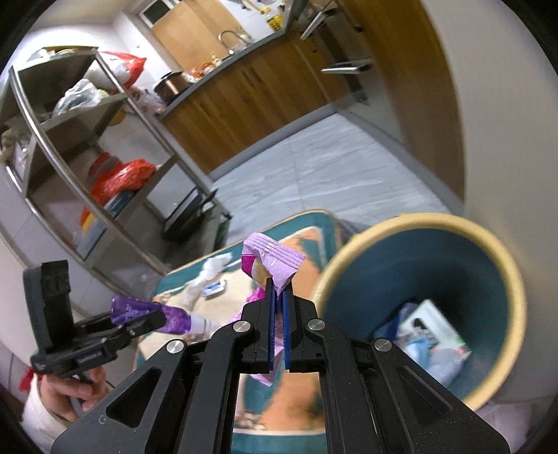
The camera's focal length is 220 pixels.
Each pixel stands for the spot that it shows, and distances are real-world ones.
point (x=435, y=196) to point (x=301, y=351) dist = 67.8 centimetres.
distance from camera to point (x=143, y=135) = 120.3 centimetres.
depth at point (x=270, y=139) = 160.8 centimetres.
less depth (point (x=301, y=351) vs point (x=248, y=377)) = Point (x=301, y=351).
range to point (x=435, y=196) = 53.2 centimetres.
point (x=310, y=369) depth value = 6.7 centimetres.
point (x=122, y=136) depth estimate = 101.0 centimetres.
